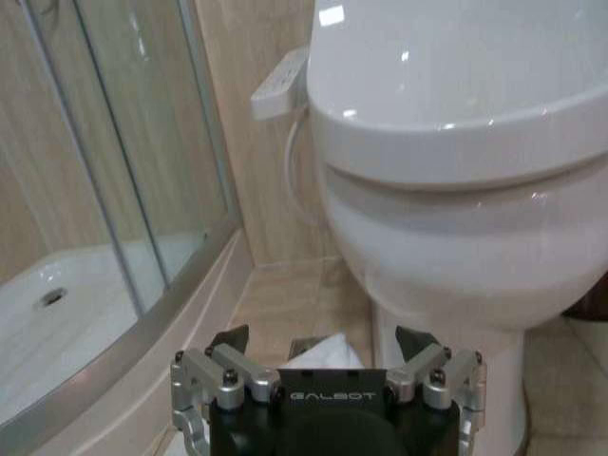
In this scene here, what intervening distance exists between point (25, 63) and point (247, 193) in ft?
2.251

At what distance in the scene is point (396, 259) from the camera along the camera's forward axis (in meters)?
0.225

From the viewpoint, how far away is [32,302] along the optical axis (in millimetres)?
946

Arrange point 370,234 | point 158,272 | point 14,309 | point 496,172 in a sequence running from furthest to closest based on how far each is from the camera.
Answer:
1. point 14,309
2. point 158,272
3. point 370,234
4. point 496,172

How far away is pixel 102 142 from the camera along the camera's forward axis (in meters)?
0.560

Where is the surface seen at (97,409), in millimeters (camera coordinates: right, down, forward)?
(-362, 232, 527)

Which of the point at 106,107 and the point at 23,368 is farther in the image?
the point at 23,368

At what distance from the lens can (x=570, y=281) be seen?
192 millimetres

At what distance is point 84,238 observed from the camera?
1030mm

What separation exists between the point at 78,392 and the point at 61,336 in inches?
12.93

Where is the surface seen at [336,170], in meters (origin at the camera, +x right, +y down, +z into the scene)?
(0.024, -0.036, 0.244)

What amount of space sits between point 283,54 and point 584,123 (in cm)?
70.7

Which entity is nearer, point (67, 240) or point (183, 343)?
point (183, 343)

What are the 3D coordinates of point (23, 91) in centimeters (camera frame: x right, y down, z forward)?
(-83.2, -30.6, 90.4)

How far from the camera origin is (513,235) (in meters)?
0.186

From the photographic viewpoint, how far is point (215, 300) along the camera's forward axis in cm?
81.9

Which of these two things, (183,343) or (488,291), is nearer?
(488,291)

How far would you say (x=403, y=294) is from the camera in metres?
0.235

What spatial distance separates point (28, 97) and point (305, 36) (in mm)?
831

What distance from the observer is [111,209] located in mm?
574

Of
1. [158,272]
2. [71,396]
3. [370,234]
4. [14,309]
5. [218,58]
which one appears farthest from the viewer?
[14,309]

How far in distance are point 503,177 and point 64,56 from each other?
2.098ft

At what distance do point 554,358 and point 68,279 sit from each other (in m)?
1.314
